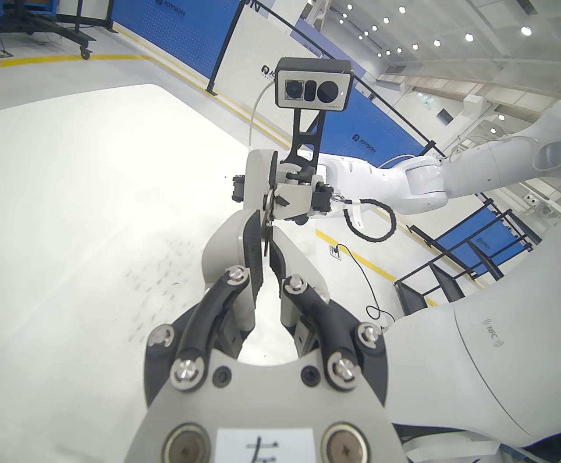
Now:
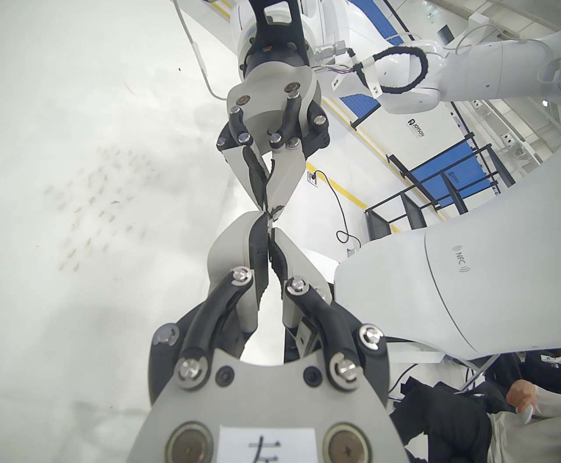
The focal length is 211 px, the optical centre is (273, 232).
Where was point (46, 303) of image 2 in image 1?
[114, 370]
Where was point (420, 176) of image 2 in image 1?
[448, 244]
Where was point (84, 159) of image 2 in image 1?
[156, 249]
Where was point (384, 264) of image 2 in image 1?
[418, 342]
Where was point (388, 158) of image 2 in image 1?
[409, 228]
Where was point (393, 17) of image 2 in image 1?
[392, 112]
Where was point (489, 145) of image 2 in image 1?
[509, 210]
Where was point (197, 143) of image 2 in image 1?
hidden
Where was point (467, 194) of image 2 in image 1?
[501, 260]
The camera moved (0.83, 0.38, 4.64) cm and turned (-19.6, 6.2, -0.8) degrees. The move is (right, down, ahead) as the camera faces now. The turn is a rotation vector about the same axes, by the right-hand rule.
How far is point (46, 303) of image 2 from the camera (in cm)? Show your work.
Match in image 1: (114, 370)
Lens distortion: too large to triangulate
Depth ≈ 14.8 cm
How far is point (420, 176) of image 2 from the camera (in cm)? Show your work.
Match in image 1: (448, 244)
Lens distortion: too large to triangulate
Depth ≈ 395.3 cm
